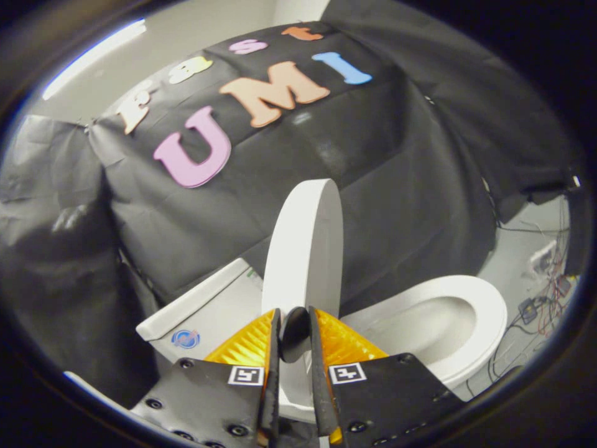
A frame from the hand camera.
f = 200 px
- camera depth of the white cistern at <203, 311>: 302 millimetres.
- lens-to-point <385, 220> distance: 658 millimetres.
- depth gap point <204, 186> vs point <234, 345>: 559 millimetres.
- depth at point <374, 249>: 660 millimetres.
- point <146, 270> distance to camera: 635 millimetres.
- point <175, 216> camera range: 647 millimetres.
